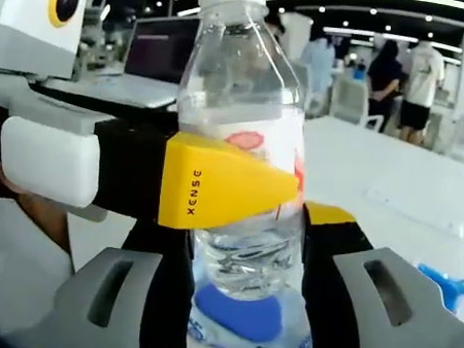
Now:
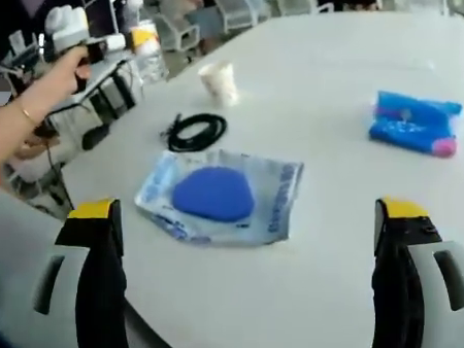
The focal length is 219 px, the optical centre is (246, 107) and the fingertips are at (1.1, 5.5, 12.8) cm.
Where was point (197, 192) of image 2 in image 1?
[224, 300]
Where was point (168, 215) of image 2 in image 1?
[190, 312]
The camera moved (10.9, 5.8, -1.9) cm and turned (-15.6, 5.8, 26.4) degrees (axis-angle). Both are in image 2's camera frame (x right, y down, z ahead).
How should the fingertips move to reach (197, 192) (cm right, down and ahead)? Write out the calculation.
Same point in image 1: (224, 300)
Lens distortion: too large to triangulate
Depth by eye ≈ 25.5 cm
Right of the camera ≈ -6.2 cm
Down from the camera ≈ 10.6 cm
Offset = (right, down, depth) - fingertips = (-6.2, 10.6, 25.5) - (1.1, 5.5, 12.8) = (-7.3, 5.1, 12.7) cm
Between the fingers? no
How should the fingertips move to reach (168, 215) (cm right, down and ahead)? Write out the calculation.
Same point in image 1: (190, 312)
Lens distortion: too large to triangulate
Depth by eye ≈ 23.1 cm
Right of the camera ≈ -9.5 cm
Down from the camera ≈ 13.2 cm
Offset = (right, down, depth) - fingertips = (-9.5, 13.2, 23.1) - (1.1, 5.5, 12.8) = (-10.6, 7.7, 10.3) cm
Between the fingers? no
